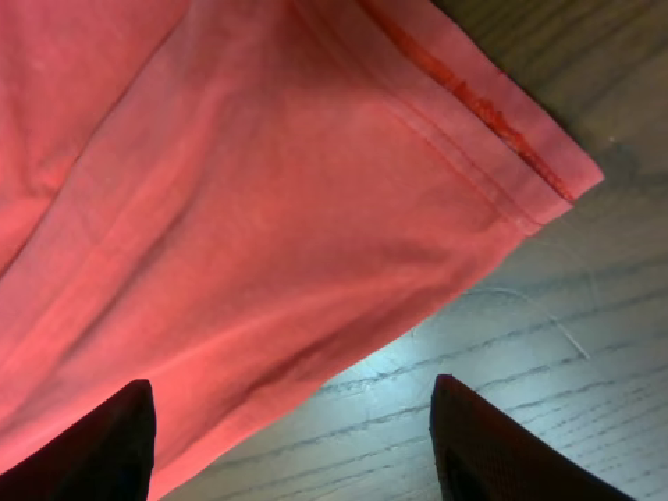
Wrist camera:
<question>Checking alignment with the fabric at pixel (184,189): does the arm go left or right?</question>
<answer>Left.</answer>
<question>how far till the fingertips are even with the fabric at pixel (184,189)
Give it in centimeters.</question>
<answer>Around 13.2 cm.</answer>
